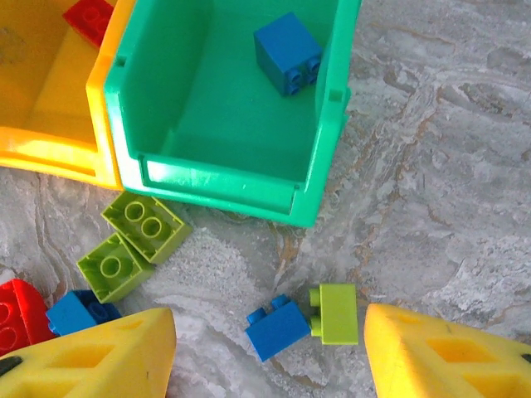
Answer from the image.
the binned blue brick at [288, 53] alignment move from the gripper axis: 0.014 m to the right, then 0.068 m up.
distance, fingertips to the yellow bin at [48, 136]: 0.188 m.
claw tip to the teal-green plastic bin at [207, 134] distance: 0.173 m.
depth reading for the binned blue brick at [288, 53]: 0.216 m.
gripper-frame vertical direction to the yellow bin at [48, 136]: Up.
